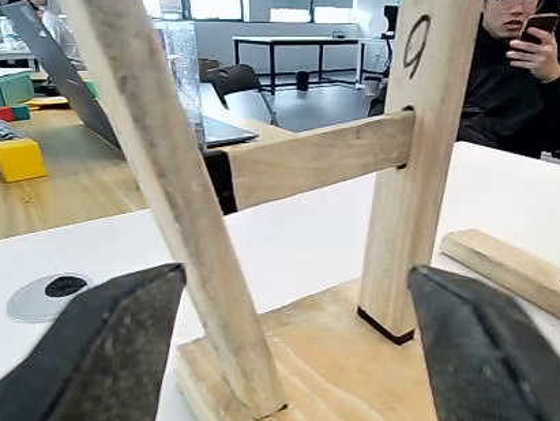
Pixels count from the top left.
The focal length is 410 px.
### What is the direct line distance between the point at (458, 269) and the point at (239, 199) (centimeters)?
Roughly 23.7 centimeters in a straight line.

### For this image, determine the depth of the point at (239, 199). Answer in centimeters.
It's about 16.5 centimeters away.

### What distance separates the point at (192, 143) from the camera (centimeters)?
Estimated at 13.0 centimeters.

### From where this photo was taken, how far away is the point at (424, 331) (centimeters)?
It's 8.8 centimeters away.

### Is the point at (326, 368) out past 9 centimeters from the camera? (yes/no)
Yes

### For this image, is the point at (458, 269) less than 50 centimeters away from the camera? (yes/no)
Yes

